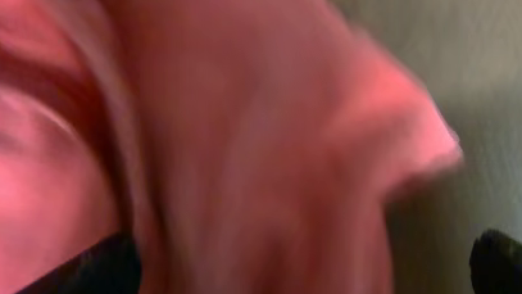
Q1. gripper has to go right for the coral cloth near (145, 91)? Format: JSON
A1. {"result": false}

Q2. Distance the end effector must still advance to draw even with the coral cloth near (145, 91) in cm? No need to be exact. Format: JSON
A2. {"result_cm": 7}

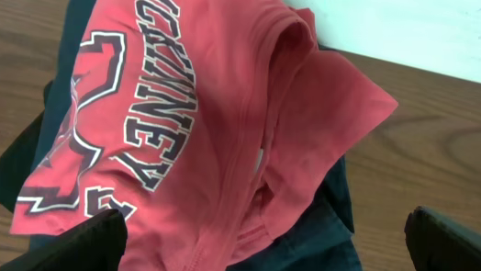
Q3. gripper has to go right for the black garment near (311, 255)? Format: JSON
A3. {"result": true}

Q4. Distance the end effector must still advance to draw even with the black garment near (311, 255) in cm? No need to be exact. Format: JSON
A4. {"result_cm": 8}

